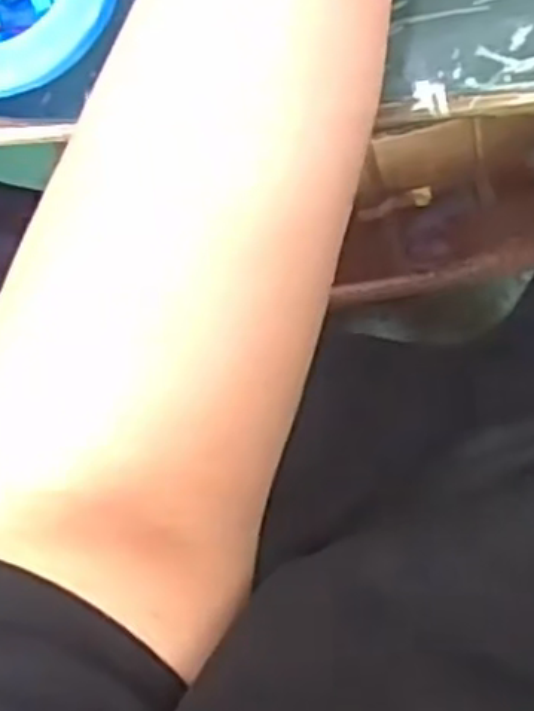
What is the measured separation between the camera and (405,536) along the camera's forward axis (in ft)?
1.11

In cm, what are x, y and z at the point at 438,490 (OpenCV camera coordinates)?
(6.4, 5.0, 36.9)

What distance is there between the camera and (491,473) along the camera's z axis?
37.2 centimetres

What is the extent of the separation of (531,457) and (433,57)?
158mm

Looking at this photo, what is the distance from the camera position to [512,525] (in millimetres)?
343

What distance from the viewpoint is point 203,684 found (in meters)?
0.28

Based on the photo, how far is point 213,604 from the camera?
31.9 cm

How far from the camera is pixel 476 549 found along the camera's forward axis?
33.3cm

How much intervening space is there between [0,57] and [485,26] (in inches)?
6.63

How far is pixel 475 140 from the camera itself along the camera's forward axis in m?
0.57

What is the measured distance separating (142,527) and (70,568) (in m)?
0.02

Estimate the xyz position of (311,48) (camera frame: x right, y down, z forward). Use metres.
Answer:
(0.013, -0.090, 0.279)

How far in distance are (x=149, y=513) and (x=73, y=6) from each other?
0.17m

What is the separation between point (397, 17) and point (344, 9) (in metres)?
0.06

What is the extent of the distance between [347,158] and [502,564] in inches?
5.60

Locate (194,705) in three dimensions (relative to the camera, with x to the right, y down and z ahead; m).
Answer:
(-0.019, 0.091, 0.269)

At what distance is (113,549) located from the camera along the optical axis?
0.30m

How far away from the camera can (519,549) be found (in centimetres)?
33.2
